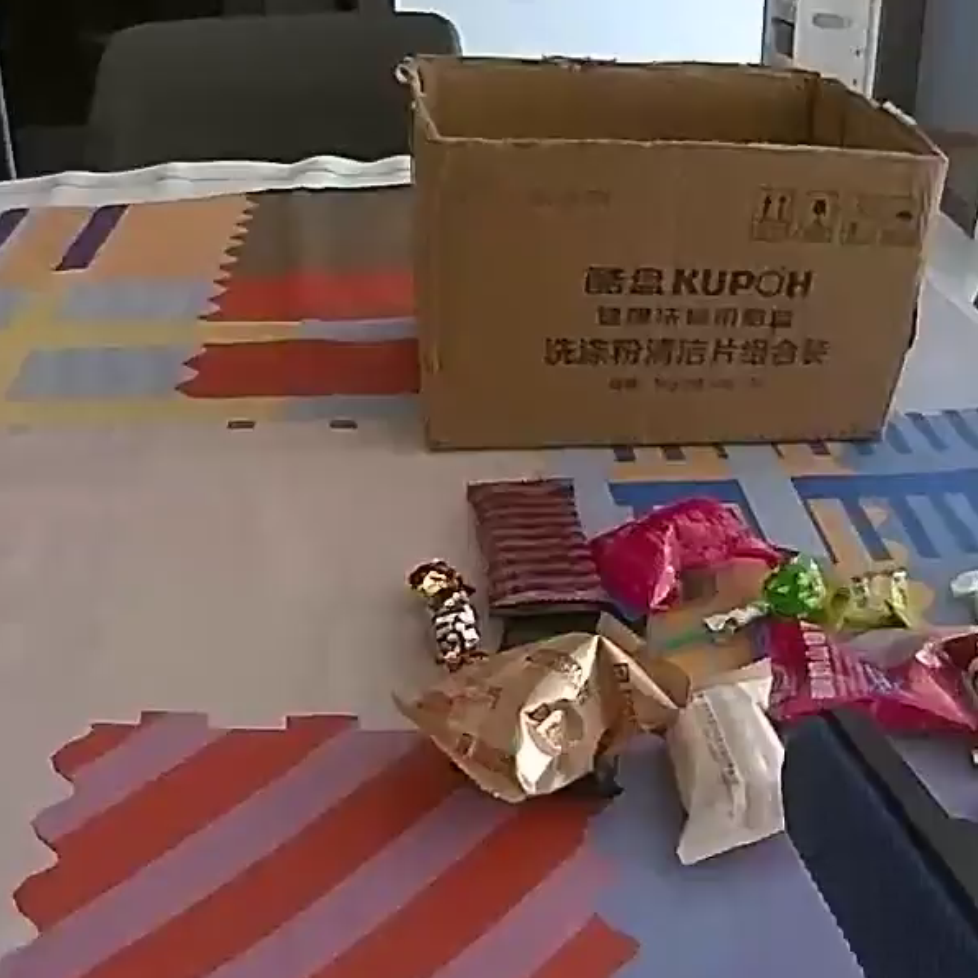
(1) Turning the picture a quarter turn clockwise, is the white oblong snack packet seen at <727, 758> then above or below the gold wrapper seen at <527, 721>?
Solution: below
(2) If the two objects switched spots, which would shift left in the camera's view, the gold wrapper or the white oblong snack packet seen at <727, 758>?
Solution: the white oblong snack packet
(3) If the gold wrapper and the brown cardboard box seen at <645, 255> were moved into a crowded drawer, which would need the larger clear patch, the brown cardboard box seen at <645, 255> or the gold wrapper?
Solution: the brown cardboard box
(4) The brown cardboard box seen at <645, 255> sits toward which compass direction, east or west, if this photo was taken with the camera level and looking south?
Solution: west
